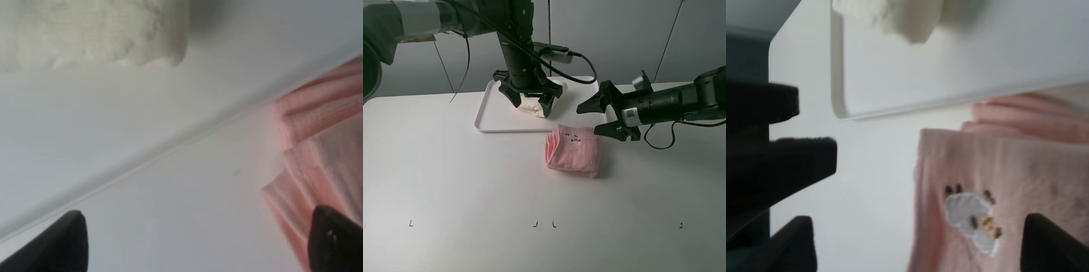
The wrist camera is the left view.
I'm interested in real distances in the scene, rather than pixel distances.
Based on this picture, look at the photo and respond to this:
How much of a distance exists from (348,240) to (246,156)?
11.8 centimetres

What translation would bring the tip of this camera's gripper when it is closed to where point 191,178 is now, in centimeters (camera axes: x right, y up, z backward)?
(0.1, 0.5, -9.2)

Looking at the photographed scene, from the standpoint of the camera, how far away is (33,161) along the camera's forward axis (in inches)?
7.96

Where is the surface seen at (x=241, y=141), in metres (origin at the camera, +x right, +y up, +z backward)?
(0.035, -0.002, -0.211)

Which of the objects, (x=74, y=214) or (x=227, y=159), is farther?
(x=227, y=159)

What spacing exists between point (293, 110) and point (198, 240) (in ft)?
0.334

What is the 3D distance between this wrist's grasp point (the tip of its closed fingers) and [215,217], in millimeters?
102

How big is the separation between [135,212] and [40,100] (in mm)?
88

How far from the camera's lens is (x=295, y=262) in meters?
0.231

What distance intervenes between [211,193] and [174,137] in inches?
1.70

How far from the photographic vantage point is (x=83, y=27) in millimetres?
115

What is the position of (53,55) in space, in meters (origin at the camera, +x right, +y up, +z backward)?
(-0.045, 0.029, -0.120)

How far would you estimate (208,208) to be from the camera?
0.220 metres

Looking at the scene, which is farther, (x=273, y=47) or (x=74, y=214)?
(x=273, y=47)

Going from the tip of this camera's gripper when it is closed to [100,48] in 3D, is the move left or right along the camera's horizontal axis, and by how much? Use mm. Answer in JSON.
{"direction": "left", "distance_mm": 31}

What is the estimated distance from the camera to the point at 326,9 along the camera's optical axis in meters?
0.188

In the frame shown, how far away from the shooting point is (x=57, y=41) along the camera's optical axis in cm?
11.7

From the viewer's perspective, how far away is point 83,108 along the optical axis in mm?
196

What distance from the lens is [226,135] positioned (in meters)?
0.210

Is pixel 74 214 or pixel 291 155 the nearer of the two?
pixel 74 214

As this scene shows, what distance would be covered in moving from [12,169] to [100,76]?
0.076 meters

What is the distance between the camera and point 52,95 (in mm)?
194

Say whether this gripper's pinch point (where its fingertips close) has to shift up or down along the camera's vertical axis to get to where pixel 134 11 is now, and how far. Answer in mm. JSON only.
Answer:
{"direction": "up", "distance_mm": 71}

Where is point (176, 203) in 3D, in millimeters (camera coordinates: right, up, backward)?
(-5, -42, -219)

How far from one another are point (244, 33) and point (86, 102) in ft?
0.314
